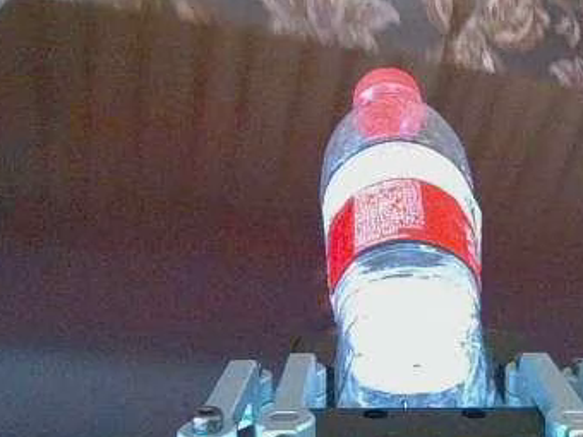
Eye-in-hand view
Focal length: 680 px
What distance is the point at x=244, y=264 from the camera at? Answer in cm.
Maybe 30.4 cm.
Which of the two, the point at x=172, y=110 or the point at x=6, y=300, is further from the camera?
The farther one is the point at x=172, y=110.
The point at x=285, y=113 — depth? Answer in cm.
About 41.5 cm.
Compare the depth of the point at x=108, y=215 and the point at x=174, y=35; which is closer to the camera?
Closer: the point at x=108, y=215
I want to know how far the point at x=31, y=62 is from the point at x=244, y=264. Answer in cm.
About 20.6 cm.
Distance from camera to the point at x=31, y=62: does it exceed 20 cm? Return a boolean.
True
